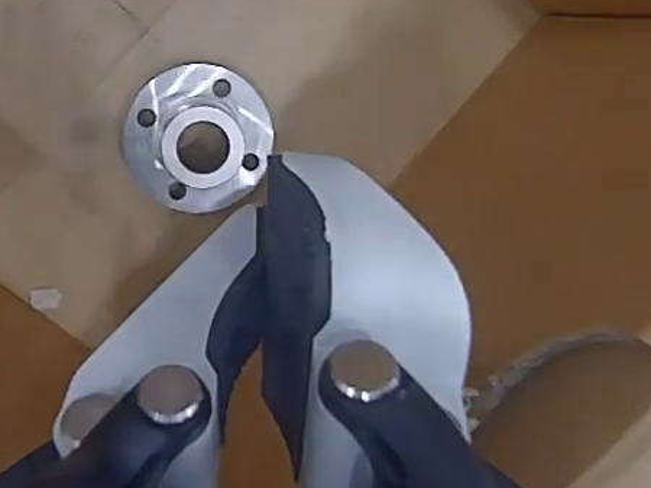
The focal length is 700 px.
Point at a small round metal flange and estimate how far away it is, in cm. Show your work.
Pixel: (201, 128)
Opposite edges: (140, 181), (256, 92)
Apparent size = sqrt((256 - 140)^2 + (181 - 92)^2) = 146 px
Physical size: about 5.5 cm
Depth = focal length * physical size / apparent size = 700 * 5.5 / 146 = 26.4 cm
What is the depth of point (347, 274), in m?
0.103
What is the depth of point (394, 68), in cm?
27.5
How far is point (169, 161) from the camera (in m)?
0.249
